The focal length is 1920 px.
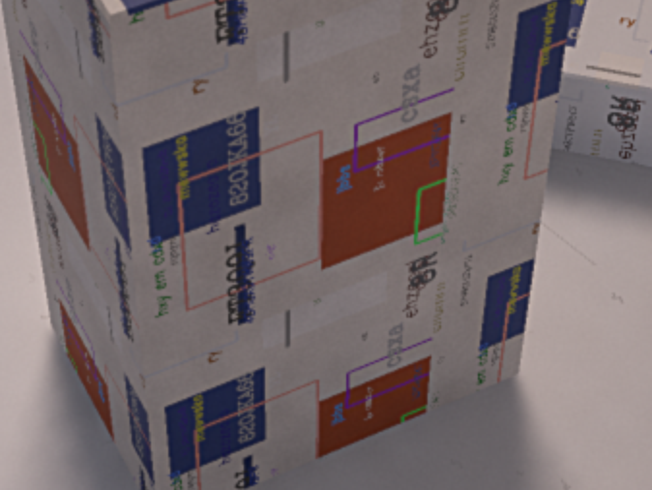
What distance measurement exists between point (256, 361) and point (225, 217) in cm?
4.9

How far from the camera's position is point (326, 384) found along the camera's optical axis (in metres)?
0.429

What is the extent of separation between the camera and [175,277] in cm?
37.7

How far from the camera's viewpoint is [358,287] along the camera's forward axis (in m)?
0.409

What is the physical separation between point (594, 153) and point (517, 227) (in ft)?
0.323

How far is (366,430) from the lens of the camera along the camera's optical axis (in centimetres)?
45.1

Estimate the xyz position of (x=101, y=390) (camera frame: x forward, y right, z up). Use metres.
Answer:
(0.443, -0.052, -0.034)

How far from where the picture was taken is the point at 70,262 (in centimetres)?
42.3

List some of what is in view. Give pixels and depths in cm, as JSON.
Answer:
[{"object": "box", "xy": [283, 91], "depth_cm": 35.3}]

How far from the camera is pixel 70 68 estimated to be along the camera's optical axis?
357 mm

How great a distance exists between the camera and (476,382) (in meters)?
0.460

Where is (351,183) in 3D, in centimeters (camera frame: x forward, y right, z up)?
(38.2, 0.5, 1.2)

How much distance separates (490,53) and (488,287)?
75mm

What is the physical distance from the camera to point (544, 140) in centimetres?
40.4
